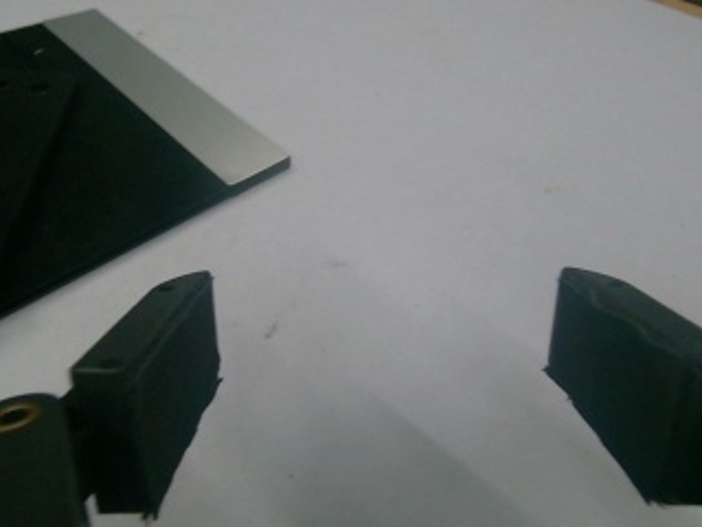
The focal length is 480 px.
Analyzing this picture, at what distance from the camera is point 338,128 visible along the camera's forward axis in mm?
209

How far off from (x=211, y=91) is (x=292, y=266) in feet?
0.352

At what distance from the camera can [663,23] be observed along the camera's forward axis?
317 mm

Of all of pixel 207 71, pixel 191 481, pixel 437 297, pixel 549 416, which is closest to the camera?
pixel 191 481

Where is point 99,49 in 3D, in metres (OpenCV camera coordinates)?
(-0.121, -0.103, 0.227)

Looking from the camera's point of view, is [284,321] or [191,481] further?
[284,321]

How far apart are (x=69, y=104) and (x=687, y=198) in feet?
0.860

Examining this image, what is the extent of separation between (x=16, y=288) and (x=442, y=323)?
0.129m

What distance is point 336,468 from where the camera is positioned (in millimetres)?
120

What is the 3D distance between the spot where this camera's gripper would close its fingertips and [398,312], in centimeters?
4.1

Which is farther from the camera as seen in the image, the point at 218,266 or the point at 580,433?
the point at 218,266

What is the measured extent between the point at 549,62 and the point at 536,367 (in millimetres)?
196

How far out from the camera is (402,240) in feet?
0.563

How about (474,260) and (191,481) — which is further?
(474,260)

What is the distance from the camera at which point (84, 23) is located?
0.793 ft

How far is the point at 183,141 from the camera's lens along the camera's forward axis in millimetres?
190

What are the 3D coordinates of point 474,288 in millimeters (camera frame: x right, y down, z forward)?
(42, 9, 161)

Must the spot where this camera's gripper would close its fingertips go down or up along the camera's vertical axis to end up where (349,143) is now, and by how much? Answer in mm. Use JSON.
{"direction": "up", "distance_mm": 57}

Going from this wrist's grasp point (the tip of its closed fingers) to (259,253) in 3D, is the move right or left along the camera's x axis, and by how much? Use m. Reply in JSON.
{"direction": "left", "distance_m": 0.038}

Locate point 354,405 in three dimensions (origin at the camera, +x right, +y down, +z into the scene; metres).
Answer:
(0.001, 0.039, 0.131)

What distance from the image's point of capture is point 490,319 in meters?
0.154

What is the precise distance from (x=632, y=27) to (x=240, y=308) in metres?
0.318

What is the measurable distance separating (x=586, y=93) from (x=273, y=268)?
0.198m

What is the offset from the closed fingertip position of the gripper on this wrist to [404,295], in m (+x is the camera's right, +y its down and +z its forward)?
(0.010, 0.004, 0.044)

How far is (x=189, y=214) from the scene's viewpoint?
16.6cm

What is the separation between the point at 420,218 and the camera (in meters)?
0.179

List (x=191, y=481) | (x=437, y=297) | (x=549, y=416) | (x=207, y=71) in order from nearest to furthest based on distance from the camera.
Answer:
(x=191, y=481) < (x=549, y=416) < (x=437, y=297) < (x=207, y=71)
